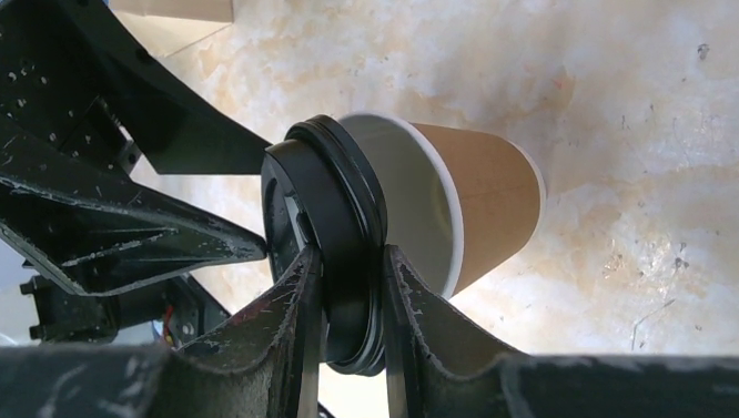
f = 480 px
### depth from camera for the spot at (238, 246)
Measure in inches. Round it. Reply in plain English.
The distance from the camera to the spot at (238, 246) comes out to 8 in.

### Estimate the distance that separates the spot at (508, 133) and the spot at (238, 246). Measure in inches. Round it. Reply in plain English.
The estimated distance from the spot at (238, 246) to the spot at (508, 133) is 6 in.

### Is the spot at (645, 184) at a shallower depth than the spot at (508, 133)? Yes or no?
Yes

